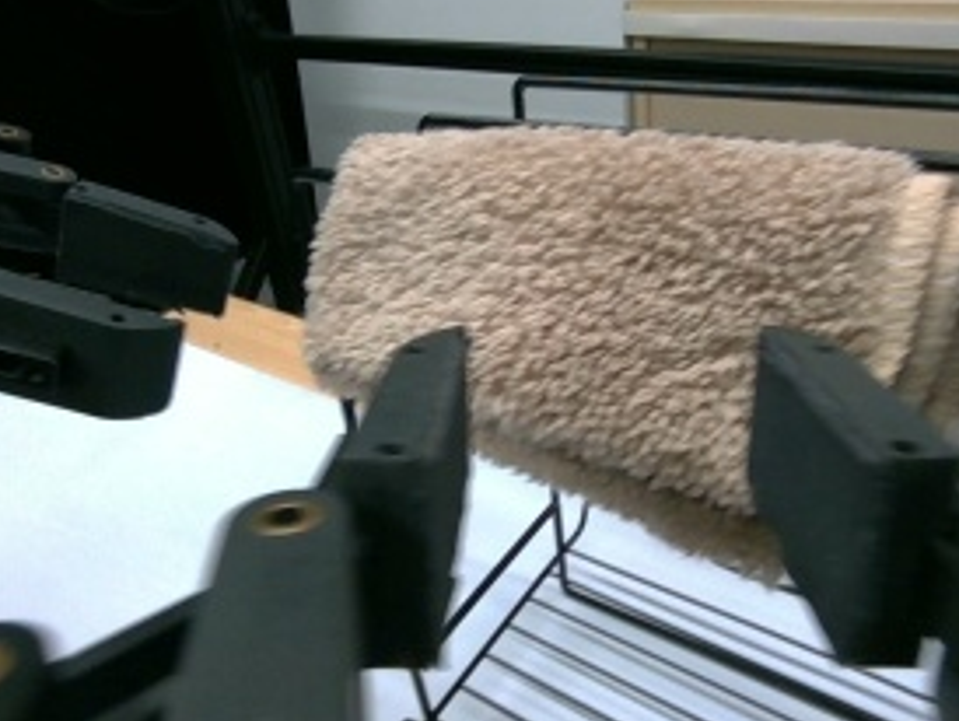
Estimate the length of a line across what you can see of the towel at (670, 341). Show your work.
True size ~ 6.9 cm
Edge pixels: (598, 503), (759, 142)
Size in the image = sqrt((759 - 598)**2 + (503 - 142)**2) = 395 px
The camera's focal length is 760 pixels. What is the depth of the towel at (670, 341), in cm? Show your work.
Depth = focal length * true size / size in the image = 760 * 6.9 / 395 = 13.3 cm
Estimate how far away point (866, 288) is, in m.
0.12
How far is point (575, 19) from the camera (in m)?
1.40
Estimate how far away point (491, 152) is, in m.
0.15
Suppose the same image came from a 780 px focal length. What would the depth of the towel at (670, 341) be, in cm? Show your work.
Depth = focal length * true size / size in the image = 780 * 6.9 / 395 = 13.6 cm
